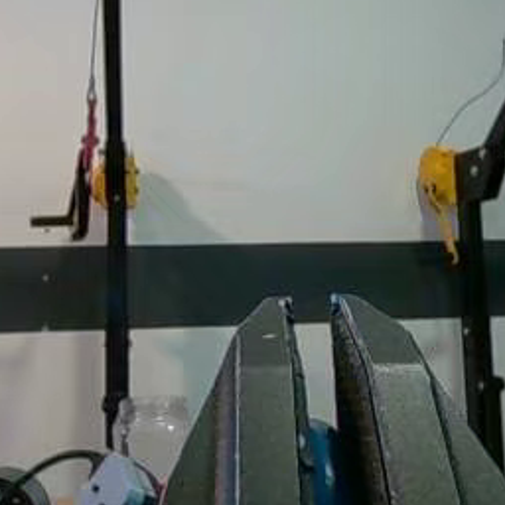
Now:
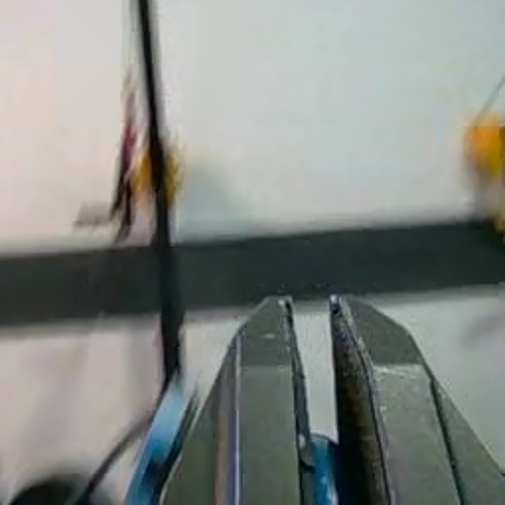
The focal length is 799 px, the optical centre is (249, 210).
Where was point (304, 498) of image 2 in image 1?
on the gripper
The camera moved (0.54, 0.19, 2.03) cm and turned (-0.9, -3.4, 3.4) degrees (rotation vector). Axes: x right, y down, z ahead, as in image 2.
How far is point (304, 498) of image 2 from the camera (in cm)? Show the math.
Same point in image 1: it moves with the camera, so can't triangulate
Depth by eye ~ 7.2 cm
